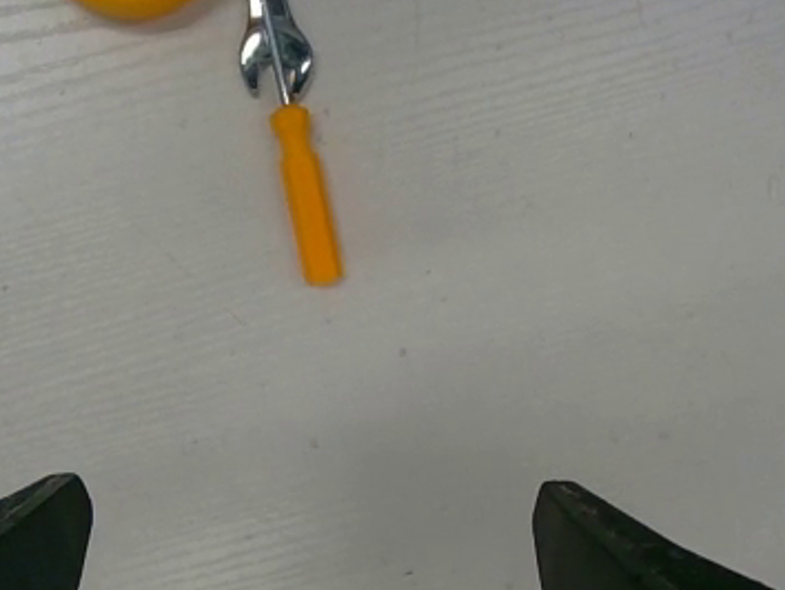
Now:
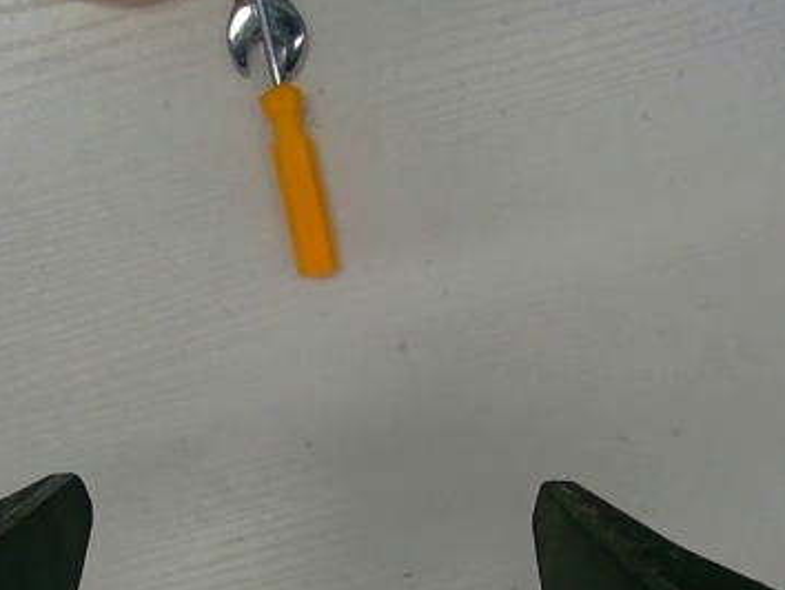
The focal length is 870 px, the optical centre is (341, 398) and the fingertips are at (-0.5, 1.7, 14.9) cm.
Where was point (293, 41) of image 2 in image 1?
[301, 64]
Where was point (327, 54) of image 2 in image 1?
[332, 76]
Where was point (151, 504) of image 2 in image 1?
[163, 503]
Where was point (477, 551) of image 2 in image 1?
[477, 550]
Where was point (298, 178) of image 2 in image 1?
[305, 191]
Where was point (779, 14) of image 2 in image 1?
[754, 41]
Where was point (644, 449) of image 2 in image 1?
[633, 451]
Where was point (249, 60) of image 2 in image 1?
[259, 83]
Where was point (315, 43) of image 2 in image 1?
[322, 66]
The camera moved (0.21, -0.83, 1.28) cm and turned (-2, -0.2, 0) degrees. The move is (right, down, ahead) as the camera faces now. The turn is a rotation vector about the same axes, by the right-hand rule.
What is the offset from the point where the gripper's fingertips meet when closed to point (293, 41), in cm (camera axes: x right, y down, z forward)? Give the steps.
Same point in image 1: (301, 64)
Lens distortion: small, but there's too little parallax to triangulate reliably
Depth ≈ 22.6 cm
Right of the camera = (x - centre x) · depth / focal length = (293 - 341) · 22.6 / 870 = -1.2 cm
Down from the camera = (y - centre y) · depth / focal length = (41 - 398) · 22.6 / 870 = -9.3 cm
Offset = (right, down, depth) - fingertips = (-1.2, -9.3, 22.6) - (-0.5, 1.7, 14.9) = (-0.7, -11.0, 7.7) cm
Would the fingertips close on that exact spot? no
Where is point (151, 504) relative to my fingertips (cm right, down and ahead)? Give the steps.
Same point in image 1: (163, 503)
Lens distortion: small
Without the rotation = (163, 503) rotated by (2, 0.2, 0) degrees = (167, 472)
Parallax in y = 472 - 504 = -32 px
Pixels from centre = 472 - 398 = 74 px
Depth = (focal length · move down - pixels from centre · move ahead) / parallax = (870 · (-0.83) - 74 · 1.28) / (-32) = (-722.1 - 94.72) / (-32) = -816.82 / (-32) = 25.5 cm
Right of the camera = (x - centre x) · depth / focal length = (151 - 341) · 25.5 / 870 = -5.6 cm
Down from the camera = (y - centre y) · depth / focal length = (504 - 398) · 25.5 / 870 = 3.1 cm
Offset = (right, down, depth) - fingertips = (-5.6, 3.1, 25.5) - (-0.5, 1.7, 14.9) = (-5.1, 1.4, 10.6) cm
Would the fingertips close on that exact spot? no
